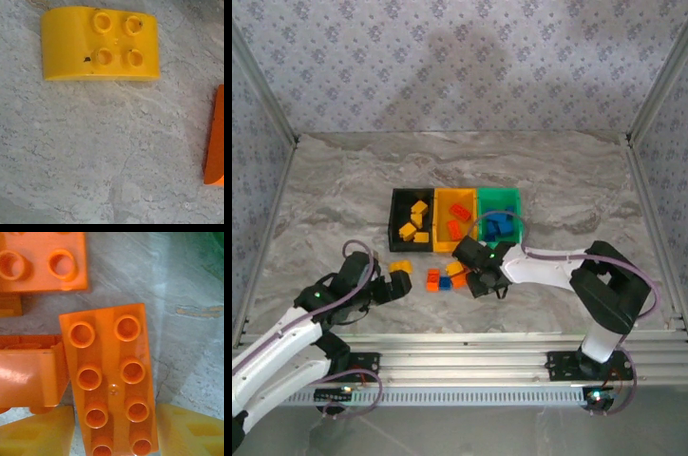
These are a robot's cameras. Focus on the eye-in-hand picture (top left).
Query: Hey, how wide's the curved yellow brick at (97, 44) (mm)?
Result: 33 millimetres
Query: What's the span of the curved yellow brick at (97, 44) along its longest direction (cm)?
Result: 6.0 centimetres
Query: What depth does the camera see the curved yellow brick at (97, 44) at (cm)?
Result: 13.8 centimetres
